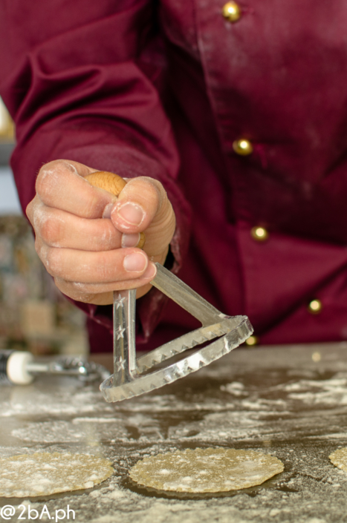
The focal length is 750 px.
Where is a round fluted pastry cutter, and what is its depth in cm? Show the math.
Location: (186, 298)
Edges: (117, 176), (177, 378)
Apparent size = √((177 - 117)² + (378 - 176)²) = 211 px
Physical size ≈ 11.8 cm
Depth = focal length · physical size / apparent size = 750 · 11.8 / 211 = 41.9 cm
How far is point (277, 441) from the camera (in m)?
0.451
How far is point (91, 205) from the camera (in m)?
0.412
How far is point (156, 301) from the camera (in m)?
0.528
